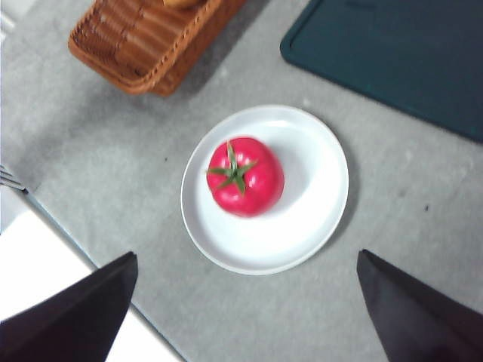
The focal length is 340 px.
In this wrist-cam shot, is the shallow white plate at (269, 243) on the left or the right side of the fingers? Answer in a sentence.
For alignment with the shallow white plate, the direction of travel is right.

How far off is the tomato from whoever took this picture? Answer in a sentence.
In this image, the depth of the tomato is roughly 31.5 centimeters.

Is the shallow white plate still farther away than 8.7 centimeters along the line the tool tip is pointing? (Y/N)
Y

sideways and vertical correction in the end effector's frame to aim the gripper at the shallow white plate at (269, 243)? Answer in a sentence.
The alignment correction needed for the shallow white plate at (269, 243) in the tool frame is 2.2 centimeters right and 11.6 centimeters down.

